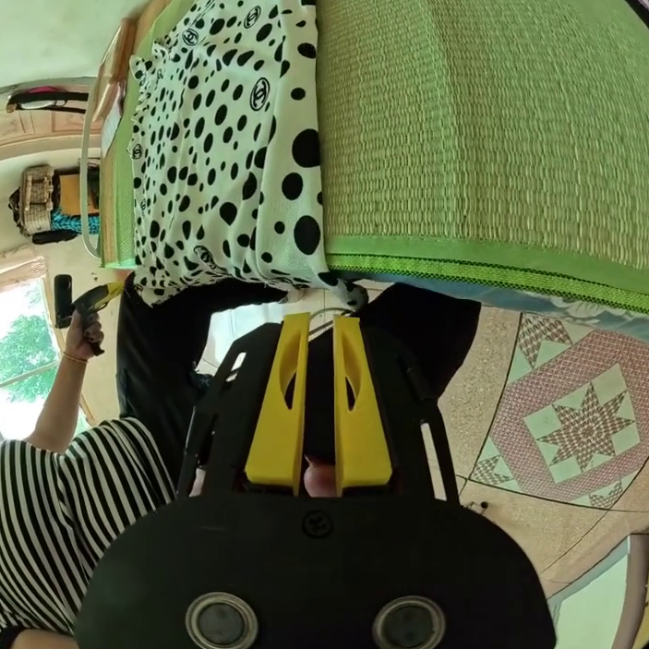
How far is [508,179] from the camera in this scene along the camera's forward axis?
10.5 centimetres

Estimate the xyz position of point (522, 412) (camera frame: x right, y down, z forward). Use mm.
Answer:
(528, 231, 545)

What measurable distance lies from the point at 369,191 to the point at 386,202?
0.046ft

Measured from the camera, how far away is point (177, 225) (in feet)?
0.949

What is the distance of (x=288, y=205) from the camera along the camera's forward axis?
18.4 centimetres

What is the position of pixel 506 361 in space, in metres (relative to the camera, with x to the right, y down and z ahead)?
(0.454, 0.091, 0.550)

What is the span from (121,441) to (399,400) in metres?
0.409

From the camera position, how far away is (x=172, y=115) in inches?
11.22

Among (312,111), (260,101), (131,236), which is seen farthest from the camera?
(131,236)

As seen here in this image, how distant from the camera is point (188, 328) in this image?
1.594 ft

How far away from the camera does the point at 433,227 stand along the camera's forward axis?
136 mm

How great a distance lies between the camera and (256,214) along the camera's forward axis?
0.213 meters

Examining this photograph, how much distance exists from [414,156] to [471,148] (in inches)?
1.34

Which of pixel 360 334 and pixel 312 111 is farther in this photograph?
pixel 312 111

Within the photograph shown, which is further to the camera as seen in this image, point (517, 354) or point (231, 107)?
point (517, 354)

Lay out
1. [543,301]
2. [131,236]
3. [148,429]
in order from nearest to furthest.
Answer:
[543,301] < [148,429] < [131,236]

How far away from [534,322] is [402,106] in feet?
1.919

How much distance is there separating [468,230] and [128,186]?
2.272 ft

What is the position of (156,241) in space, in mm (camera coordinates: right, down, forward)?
(-271, -135, 352)

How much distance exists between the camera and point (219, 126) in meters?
0.227

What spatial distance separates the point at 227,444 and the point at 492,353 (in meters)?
0.677

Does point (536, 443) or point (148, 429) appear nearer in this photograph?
point (148, 429)

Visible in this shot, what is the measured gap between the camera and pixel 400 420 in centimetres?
7.3
